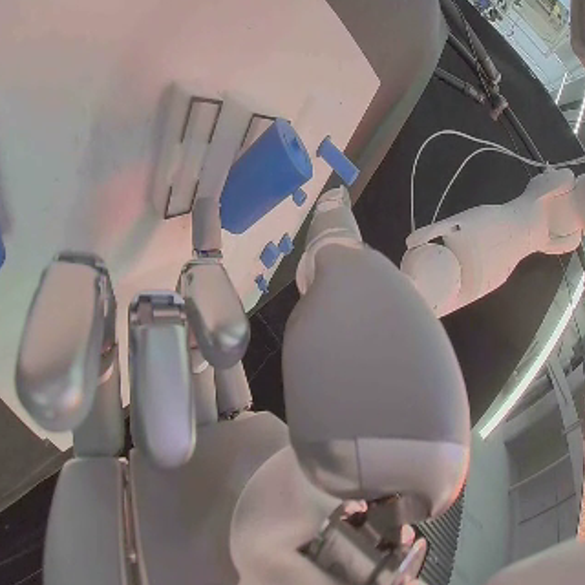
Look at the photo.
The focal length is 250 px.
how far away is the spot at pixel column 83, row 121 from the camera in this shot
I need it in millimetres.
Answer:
59 millimetres
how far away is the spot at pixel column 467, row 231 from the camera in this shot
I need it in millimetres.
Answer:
316 millimetres
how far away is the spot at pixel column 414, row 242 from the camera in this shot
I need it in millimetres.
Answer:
344 millimetres
